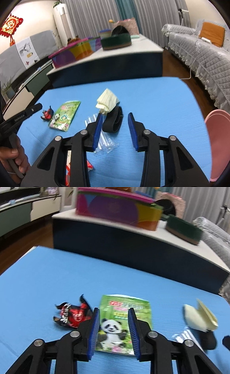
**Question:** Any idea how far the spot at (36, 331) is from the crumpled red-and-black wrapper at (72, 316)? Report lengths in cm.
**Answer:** 6.9

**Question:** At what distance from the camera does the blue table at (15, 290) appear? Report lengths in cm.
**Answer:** 19.0

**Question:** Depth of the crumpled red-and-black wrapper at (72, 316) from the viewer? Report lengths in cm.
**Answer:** 16.6

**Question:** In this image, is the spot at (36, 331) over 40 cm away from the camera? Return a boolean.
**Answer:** false

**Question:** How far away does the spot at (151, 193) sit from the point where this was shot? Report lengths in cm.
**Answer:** 151.9

